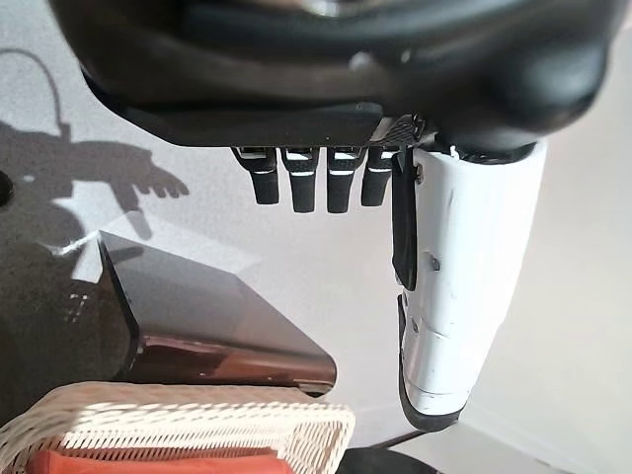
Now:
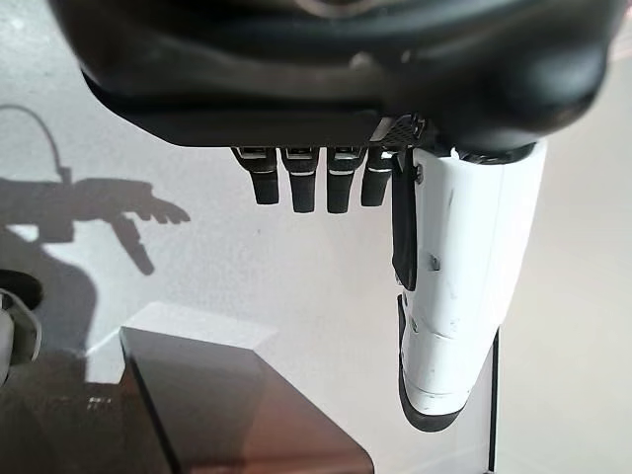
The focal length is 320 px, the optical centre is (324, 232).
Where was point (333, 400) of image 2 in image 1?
[311, 334]
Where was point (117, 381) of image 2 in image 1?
[94, 281]
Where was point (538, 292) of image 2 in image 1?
[526, 258]
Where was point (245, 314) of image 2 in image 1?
[228, 238]
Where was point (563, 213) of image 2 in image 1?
[563, 181]
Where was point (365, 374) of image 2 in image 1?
[346, 316]
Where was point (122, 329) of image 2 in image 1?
[100, 233]
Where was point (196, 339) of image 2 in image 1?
[176, 255]
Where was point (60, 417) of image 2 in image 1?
[35, 309]
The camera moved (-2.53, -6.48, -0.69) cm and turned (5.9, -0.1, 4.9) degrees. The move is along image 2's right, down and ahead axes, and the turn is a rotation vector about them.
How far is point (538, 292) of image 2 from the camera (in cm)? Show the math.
In image 1: (526, 258)
Lens distortion: small
With the camera's turn undone = (526, 258) rotated by (-5.9, 0.1, -4.9) degrees = (532, 274)
Shift in y = 274 - 292 = -18 px
Pixels from centre = 274 - 232 = 42 px
Depth = (focal length · move down - pixels from centre · move ahead) / shift = (320 · (-6.48) - 42 · (-0.69)) / (-18) = (-2073.6 - (-28.98)) / (-18) = -2044.62 / (-18) = 113.6 cm
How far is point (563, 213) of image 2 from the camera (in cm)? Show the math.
In image 1: (563, 181)
Lens distortion: small
With the camera's turn undone = (563, 181) rotated by (-5.9, 0.1, -4.9) degrees = (557, 194)
Shift in y = 194 - 213 = -19 px
Pixels from centre = 194 - 232 = -38 px
Depth = (focal length · move down - pixels from centre · move ahead) / shift = (320 · (-6.48) - (-38) · (-0.69)) / (-19) = (-2073.6 - 26.22) / (-19) = -2099.82 / (-19) = 110.5 cm
